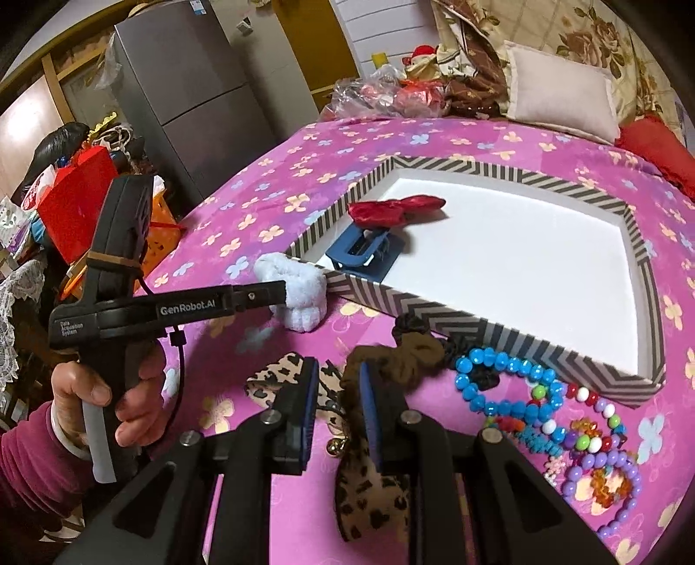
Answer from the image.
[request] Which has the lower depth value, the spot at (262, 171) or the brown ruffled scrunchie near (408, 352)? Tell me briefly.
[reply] Closer: the brown ruffled scrunchie near (408, 352)
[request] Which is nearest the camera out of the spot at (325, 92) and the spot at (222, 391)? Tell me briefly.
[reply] That would be the spot at (222, 391).
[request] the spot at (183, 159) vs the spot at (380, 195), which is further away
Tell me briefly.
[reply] It's the spot at (183, 159).
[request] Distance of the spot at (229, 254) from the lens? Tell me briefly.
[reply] Depth: 14.6 inches.
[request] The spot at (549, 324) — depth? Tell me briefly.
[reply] 5.9 inches.
